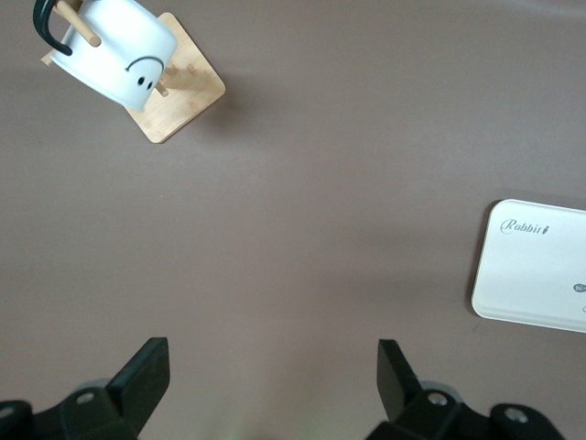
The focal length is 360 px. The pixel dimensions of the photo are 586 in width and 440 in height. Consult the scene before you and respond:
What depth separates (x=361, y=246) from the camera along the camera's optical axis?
0.642 meters

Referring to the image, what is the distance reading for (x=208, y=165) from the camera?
625 mm

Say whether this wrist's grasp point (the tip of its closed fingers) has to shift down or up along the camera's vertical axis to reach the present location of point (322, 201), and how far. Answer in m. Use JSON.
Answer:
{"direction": "up", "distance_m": 0.102}

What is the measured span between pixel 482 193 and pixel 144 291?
0.639 metres

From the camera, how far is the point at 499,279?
2.114 ft

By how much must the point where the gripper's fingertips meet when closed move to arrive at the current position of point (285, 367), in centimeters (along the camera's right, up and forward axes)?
(-1.0, -20.8, 50.3)

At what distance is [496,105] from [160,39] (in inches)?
21.87

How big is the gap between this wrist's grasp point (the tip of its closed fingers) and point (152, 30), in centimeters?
32.4

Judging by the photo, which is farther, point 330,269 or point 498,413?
point 330,269

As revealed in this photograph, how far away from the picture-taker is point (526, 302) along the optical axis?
2.132 feet

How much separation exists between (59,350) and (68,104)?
1.481ft

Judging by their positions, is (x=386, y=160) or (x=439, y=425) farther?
(x=386, y=160)

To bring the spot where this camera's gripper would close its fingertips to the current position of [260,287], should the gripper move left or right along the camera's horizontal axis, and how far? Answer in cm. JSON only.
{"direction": "left", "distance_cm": 5.4}

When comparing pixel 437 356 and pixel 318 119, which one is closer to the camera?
pixel 318 119

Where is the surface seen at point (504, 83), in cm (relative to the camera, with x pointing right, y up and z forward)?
(36.4, 24.3, 61.2)

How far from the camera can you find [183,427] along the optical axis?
2.232 ft

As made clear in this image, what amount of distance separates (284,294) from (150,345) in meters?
0.518

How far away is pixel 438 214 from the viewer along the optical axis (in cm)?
63.7

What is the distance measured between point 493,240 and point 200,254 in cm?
53.0

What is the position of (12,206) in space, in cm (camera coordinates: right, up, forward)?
(-50.8, 3.1, 63.0)

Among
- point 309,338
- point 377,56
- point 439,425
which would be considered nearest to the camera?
point 439,425

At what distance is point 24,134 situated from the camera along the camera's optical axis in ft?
2.022

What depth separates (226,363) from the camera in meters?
0.666

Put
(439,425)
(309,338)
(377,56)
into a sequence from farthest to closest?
(309,338)
(377,56)
(439,425)

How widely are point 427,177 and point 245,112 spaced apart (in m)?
0.339

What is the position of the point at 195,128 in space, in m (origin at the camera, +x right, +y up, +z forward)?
(-0.175, 0.166, 0.618)

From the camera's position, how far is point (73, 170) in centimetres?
62.4
